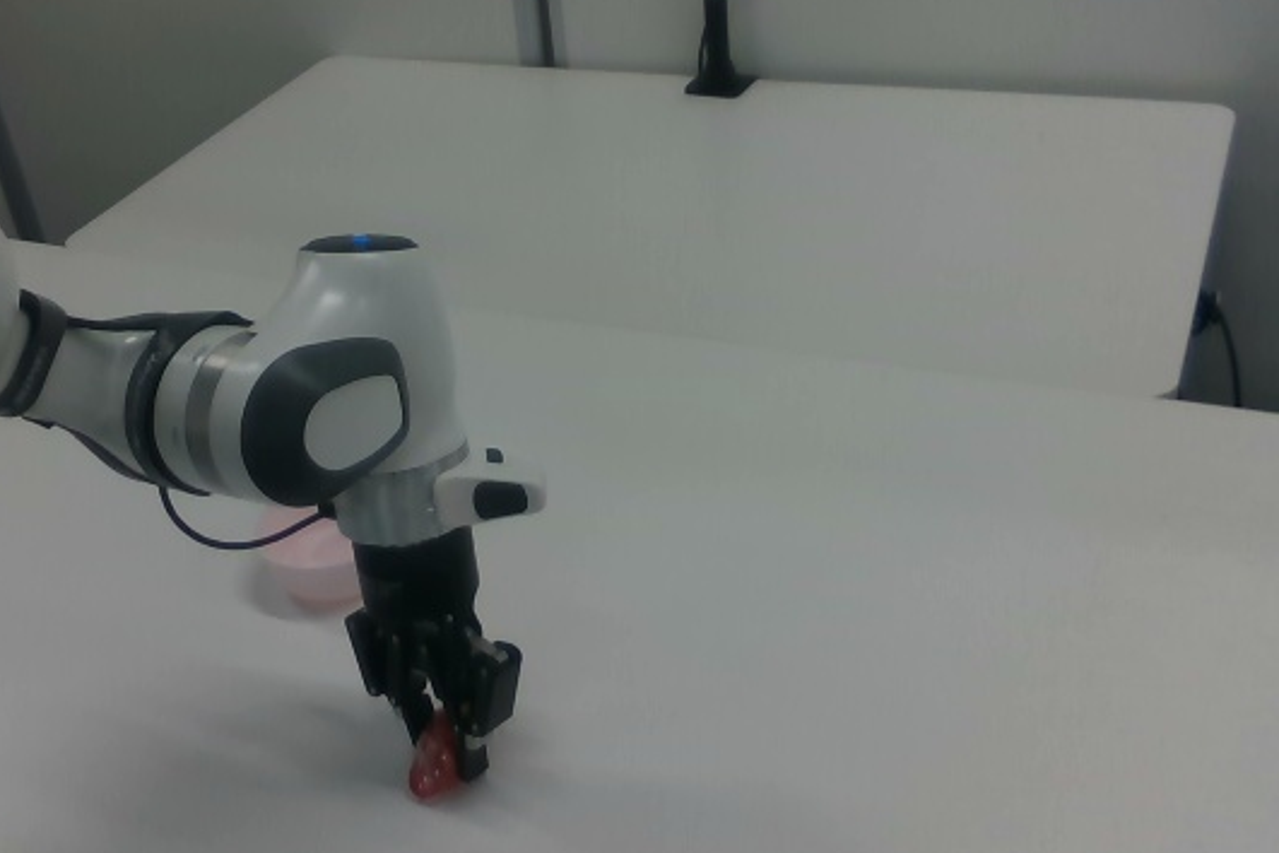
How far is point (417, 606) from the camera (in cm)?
88.2
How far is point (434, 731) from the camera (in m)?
0.976
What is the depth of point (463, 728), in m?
0.919
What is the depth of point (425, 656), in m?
0.907
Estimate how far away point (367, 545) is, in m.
0.897
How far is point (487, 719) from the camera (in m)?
0.901
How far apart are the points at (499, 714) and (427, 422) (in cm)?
20.0
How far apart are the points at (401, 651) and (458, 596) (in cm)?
6.5
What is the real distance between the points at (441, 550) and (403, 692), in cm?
12.7
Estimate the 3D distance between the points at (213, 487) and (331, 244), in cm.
15.0
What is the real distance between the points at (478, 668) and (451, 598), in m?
0.045
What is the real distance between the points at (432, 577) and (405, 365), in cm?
13.7
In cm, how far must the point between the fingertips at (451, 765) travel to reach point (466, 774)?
2.9
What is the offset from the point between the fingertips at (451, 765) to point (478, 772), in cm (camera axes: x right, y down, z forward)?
1.8, -0.3, -2.9
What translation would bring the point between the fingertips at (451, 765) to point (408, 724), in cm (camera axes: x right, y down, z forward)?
-2.8, -2.7, -0.2
